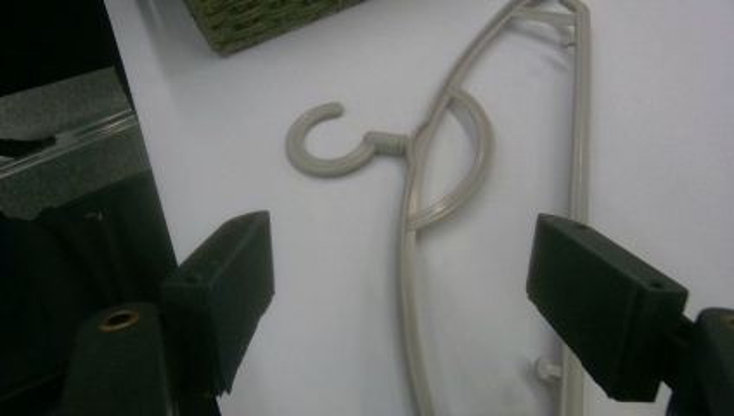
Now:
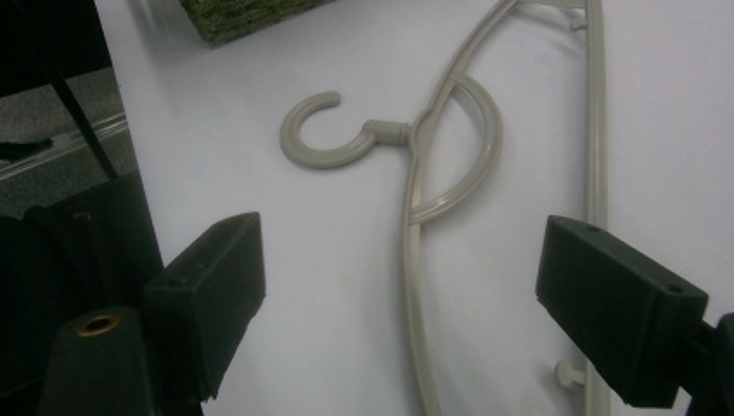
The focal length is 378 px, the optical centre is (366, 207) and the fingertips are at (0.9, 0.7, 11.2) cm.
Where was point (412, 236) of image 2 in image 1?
[409, 242]
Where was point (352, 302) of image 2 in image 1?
[352, 302]
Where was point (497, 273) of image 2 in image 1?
[487, 275]
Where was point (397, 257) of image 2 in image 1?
[394, 261]
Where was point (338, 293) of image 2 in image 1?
[339, 294]
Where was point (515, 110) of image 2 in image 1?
[506, 122]
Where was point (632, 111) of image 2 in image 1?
[616, 124]
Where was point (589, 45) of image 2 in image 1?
[577, 61]
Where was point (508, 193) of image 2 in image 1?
[498, 201]
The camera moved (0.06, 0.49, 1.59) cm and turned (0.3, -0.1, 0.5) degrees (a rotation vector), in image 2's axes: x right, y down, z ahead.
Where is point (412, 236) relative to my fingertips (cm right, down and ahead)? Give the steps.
Same point in image 1: (409, 242)
Lens distortion: small
Without the rotation = (409, 242) rotated by (-0.3, 0.1, -0.5) degrees = (410, 244)
Disparity in y = 244 - 236 = 8 px, too small to triangulate
Depth ≈ 19.1 cm
Right of the camera = (x - centre x) * depth / focal length = (412 - 366) * 19.1 / 378 = 2.3 cm
Down from the camera = (y - centre y) * depth / focal length = (236 - 207) * 19.1 / 378 = 1.5 cm
Offset = (right, down, depth) - fingertips = (2.3, 1.5, 19.1) - (0.9, 0.7, 11.2) = (1.4, 0.8, 7.9) cm
Between the fingers? no
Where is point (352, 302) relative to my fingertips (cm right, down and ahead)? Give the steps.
Same point in image 1: (352, 302)
Lens distortion: small
Without the rotation = (352, 302) rotated by (-0.3, 0.1, -0.5) degrees = (353, 304)
Disparity in y = 304 - 302 = 2 px, too small to triangulate
Depth ≈ 18.3 cm
Right of the camera = (x - centre x) * depth / focal length = (352 - 366) * 18.3 / 378 = -0.7 cm
Down from the camera = (y - centre y) * depth / focal length = (302 - 207) * 18.3 / 378 = 4.6 cm
Offset = (right, down, depth) - fingertips = (-0.7, 4.6, 18.3) - (0.9, 0.7, 11.2) = (-1.6, 3.9, 7.1) cm
Between the fingers? no
